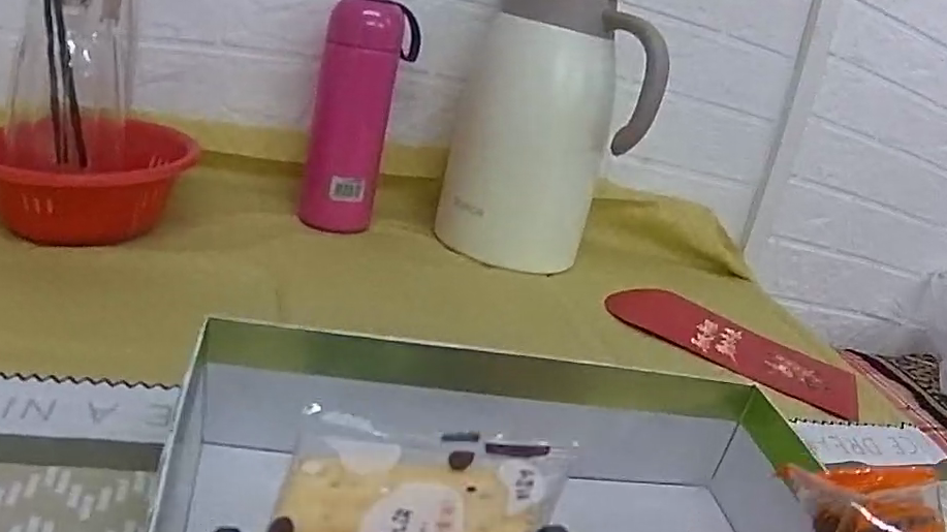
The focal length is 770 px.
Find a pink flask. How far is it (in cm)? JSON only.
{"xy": [350, 115], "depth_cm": 60.7}
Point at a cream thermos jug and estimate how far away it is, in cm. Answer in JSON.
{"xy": [537, 124], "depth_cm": 60.0}
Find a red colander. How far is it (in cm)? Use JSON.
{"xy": [84, 185], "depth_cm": 47.7}
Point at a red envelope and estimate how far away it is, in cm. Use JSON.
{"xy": [733, 350], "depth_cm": 58.9}
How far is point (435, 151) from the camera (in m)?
0.702
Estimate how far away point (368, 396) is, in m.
0.351
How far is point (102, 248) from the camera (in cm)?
52.4
